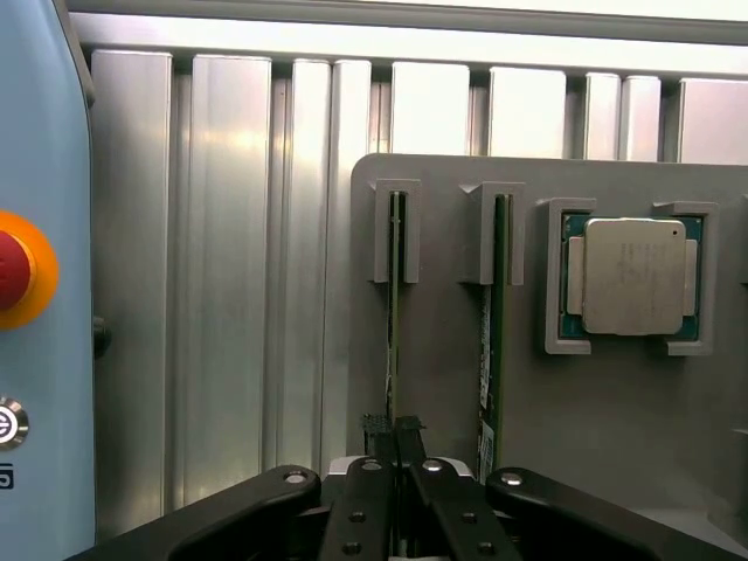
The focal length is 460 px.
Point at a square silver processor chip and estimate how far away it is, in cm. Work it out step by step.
Position in the image: (635, 256)
Endpoints: (632, 335), (635, 219)
Size in pixels = sqrt((635 - 632)^2 + (335 - 219)^2) = 116 px
Real size: about 4.3 cm
Distance from the camera = focal length * real size / size in pixels = 460 * 4.3 / 116 = 17.1 cm
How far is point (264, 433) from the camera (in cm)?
18.9
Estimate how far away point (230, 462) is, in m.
0.188
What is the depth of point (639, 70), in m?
0.188
